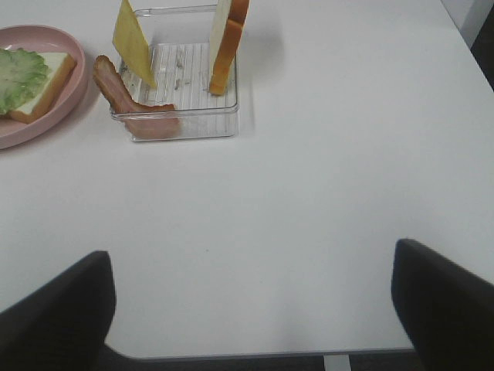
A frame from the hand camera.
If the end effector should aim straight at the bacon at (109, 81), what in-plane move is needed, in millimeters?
Left 133 mm / up 17 mm
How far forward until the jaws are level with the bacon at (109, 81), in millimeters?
300 mm
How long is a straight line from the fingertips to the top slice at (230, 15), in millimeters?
331 mm
